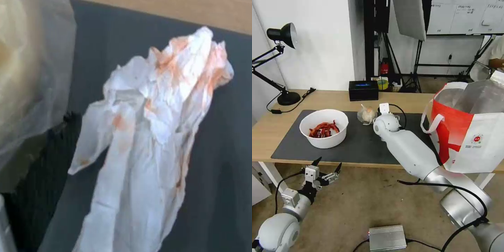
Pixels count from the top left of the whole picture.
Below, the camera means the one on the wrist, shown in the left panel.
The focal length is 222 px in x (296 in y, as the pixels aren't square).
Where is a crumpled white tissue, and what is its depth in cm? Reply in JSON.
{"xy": [149, 157], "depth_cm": 11.9}
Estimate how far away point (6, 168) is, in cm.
8.0
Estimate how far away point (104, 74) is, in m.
0.15
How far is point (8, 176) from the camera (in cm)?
7.5
